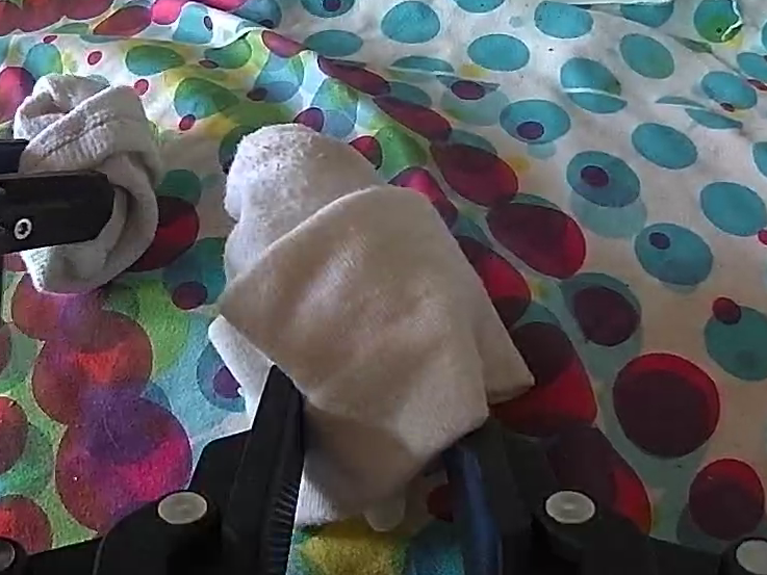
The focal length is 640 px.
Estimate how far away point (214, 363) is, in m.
0.156
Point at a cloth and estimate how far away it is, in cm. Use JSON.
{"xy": [353, 290], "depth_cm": 10.8}
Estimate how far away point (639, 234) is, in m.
0.179
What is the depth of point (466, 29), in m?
0.255
